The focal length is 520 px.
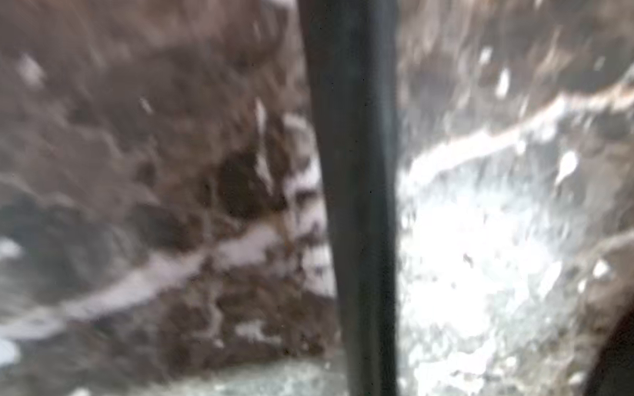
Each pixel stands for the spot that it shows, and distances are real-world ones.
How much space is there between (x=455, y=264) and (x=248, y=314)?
0.143ft

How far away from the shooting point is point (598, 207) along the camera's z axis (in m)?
0.107

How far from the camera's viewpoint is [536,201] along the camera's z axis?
0.347 feet

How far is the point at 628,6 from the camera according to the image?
9.2 cm

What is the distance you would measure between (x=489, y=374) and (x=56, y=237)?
94 millimetres

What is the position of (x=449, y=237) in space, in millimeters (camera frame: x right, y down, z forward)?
(28, 7, 107)

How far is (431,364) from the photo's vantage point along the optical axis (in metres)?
0.118

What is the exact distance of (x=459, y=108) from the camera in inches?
3.82

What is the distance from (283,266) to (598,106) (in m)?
0.070

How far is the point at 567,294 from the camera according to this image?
115mm

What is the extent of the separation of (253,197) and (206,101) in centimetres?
1.9

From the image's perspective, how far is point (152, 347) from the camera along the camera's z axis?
11.1 cm

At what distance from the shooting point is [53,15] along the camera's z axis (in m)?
0.087

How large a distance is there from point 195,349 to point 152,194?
0.105 feet

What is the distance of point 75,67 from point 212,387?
0.213 feet

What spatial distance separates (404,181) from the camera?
10.1 centimetres

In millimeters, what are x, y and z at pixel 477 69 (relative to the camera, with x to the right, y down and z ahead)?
(31, -23, 94)

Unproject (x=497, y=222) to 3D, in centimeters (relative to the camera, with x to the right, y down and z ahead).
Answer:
(3.8, 0.5, 10.7)
